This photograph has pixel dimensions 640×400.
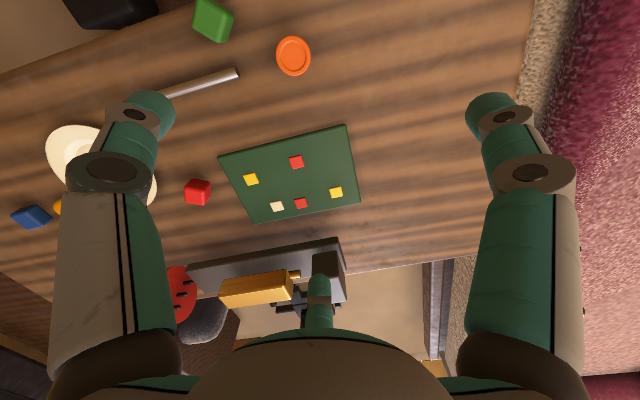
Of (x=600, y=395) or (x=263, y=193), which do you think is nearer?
(x=263, y=193)

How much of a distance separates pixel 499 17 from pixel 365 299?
208.7 cm

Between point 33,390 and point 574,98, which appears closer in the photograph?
point 574,98

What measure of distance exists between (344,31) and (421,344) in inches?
120.75

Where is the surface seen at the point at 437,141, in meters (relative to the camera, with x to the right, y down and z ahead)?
(0.208, -0.103, 0.421)

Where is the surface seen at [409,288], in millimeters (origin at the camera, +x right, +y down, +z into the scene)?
(745, 737, 1984)

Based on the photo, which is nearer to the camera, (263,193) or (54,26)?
(263,193)

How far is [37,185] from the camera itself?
47.5cm

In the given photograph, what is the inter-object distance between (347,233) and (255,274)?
21.8 cm

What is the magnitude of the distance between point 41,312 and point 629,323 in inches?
94.70

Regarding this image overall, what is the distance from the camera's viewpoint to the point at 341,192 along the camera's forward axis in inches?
18.40

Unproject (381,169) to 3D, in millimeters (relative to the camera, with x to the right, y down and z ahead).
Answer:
(117, -58, 453)

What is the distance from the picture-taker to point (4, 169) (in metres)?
0.45

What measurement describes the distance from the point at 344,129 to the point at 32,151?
1.853 feet

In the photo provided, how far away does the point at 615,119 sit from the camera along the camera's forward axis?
44.1 cm

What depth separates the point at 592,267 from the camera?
26.88 inches

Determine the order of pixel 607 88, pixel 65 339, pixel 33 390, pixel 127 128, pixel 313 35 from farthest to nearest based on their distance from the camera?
pixel 33 390 → pixel 607 88 → pixel 313 35 → pixel 127 128 → pixel 65 339

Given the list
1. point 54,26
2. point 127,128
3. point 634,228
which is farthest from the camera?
point 54,26

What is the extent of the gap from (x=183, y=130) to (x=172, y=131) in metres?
0.02

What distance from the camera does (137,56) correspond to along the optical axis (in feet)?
1.14

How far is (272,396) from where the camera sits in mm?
24

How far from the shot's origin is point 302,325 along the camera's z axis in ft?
6.01

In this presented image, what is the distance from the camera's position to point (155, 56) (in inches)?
13.62
